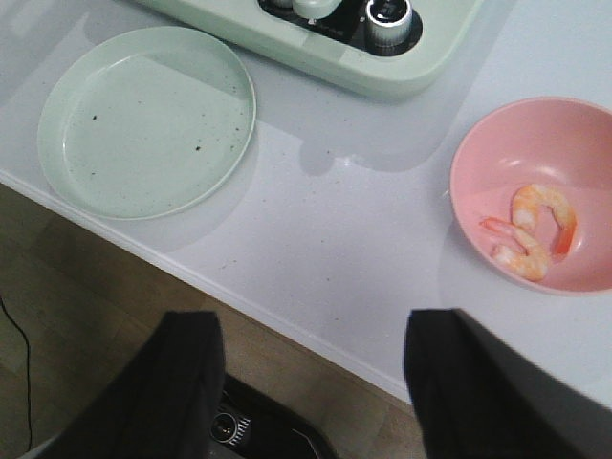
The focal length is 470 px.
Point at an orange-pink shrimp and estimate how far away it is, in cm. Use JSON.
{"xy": [523, 259], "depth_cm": 31.7}
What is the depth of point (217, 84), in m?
0.414
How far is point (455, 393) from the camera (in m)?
0.085
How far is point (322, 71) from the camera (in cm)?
36.2
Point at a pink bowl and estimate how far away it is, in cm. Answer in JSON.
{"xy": [535, 144], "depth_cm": 33.8}
